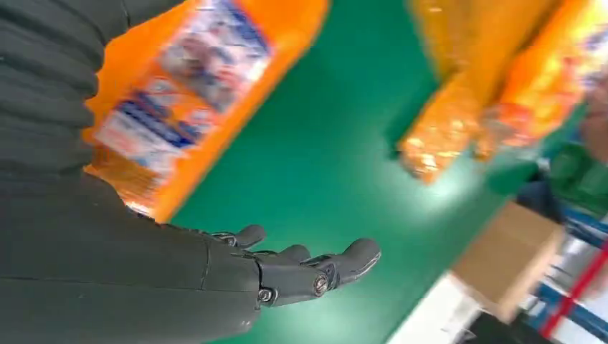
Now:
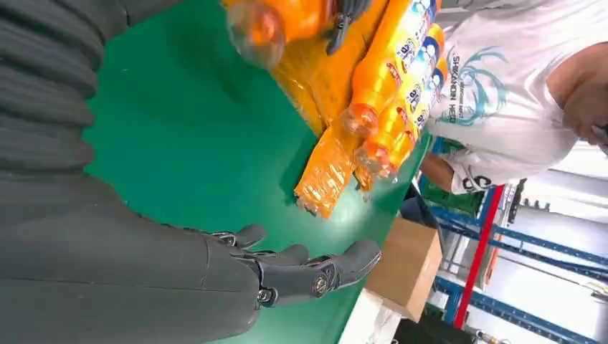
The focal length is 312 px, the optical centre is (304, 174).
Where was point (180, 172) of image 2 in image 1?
[275, 99]
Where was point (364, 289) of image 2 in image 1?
[450, 275]
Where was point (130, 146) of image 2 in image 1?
hidden
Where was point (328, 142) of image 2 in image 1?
[452, 93]
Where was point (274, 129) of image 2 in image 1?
[390, 64]
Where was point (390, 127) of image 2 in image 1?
[544, 83]
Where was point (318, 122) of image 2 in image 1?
[444, 61]
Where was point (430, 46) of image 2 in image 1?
out of view
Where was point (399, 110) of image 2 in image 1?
[565, 60]
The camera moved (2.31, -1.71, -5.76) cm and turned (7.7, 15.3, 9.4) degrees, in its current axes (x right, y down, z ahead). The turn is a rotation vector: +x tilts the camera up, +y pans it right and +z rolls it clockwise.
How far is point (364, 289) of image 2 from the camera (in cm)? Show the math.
Same point in image 1: (450, 275)
Lens distortion: small
Corrected for the turn = (450, 275) rotated by (-7.7, -15.3, -9.4) degrees = (379, 294)
Parallax in x = 379 − 364 = 15 px
Pixels from centre = 379 − 304 = 75 px
Depth = (focal length × move right − pixels from centre × move ahead) / parallax = (312 × 2.31 − 75 × (-5.76)) / 15 = (720.72 − (-432)) / 15 = 1152.72 / 15 = 76.8 cm
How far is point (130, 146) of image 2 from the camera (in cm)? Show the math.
Same point in image 1: hidden, so can't triangulate
Estimated depth ≈ 28.0 cm
